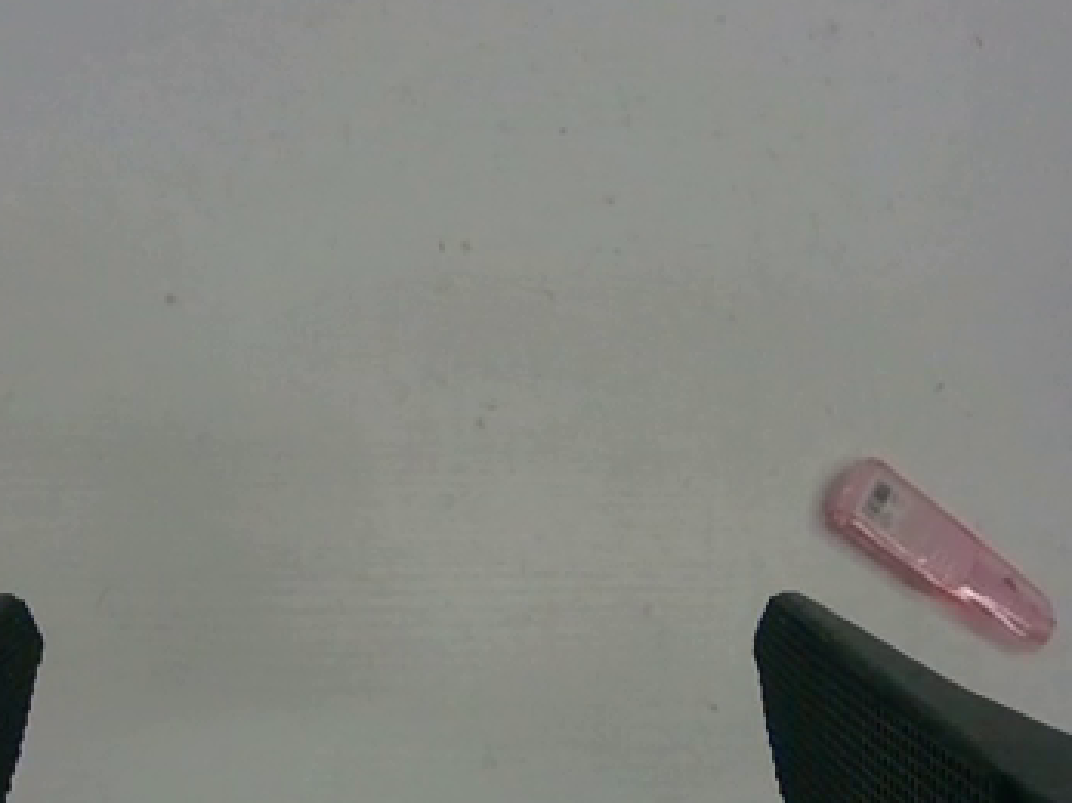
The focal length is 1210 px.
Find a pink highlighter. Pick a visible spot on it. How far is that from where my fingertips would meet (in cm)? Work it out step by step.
Where the fingertips would meet: at (381, 681), depth ≈ 14.8 cm
Pink highlighter: at (878, 511), depth ≈ 38.2 cm
Forward = object depth - fingertip depth = 38.2 - 14.8 = 23.4 cm
Right of the fingertips ≈ 14.5 cm
Down from the fingertips ≈ -1.5 cm
Total distance = √(forward² + right² + down²) = √(23.4² + 14.5² + (-1.5)²) = 27.6 cm
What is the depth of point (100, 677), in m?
0.341
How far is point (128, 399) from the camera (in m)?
0.358
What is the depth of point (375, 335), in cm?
37.6
